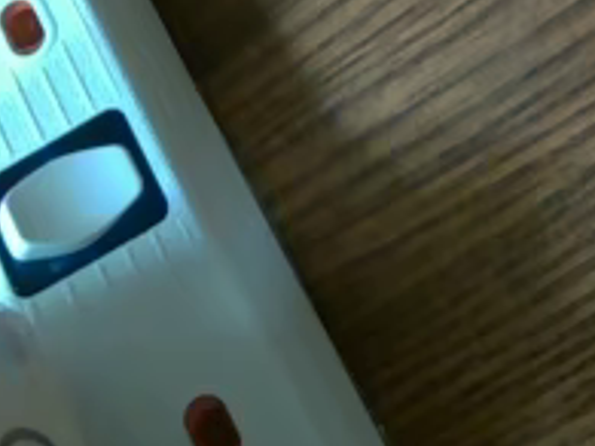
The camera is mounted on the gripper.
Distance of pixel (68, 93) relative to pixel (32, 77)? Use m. Straight line: 0.005m.
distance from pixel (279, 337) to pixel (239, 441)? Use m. Straight line: 0.012m.
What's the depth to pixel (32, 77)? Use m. About 0.118m.
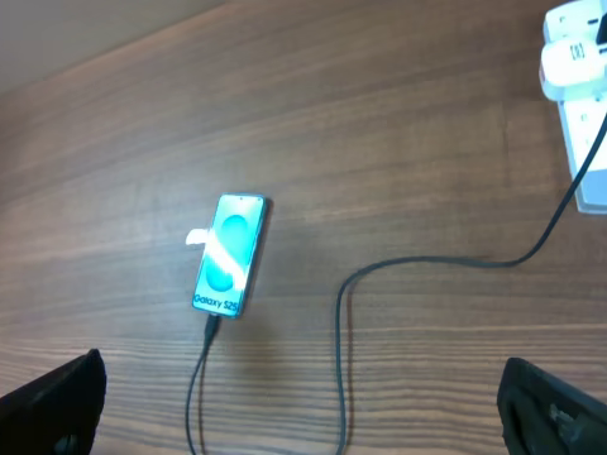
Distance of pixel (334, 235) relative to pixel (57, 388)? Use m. Straight line: 0.377m.
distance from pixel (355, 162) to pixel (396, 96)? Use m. Straight line: 0.089m.
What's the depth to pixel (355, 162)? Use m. About 0.461m.
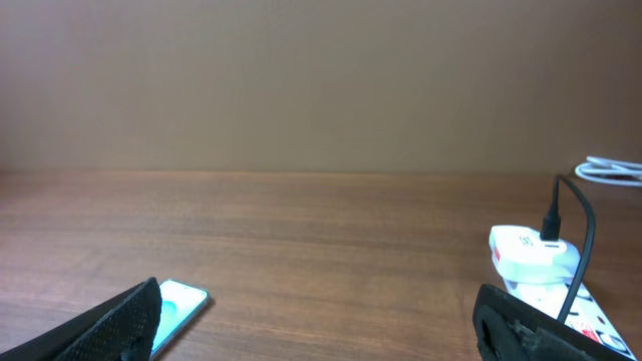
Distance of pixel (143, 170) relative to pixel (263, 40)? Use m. Straight line: 0.408m.
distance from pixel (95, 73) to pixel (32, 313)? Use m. Straight line: 0.486m.
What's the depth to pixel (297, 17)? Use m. About 0.535m.
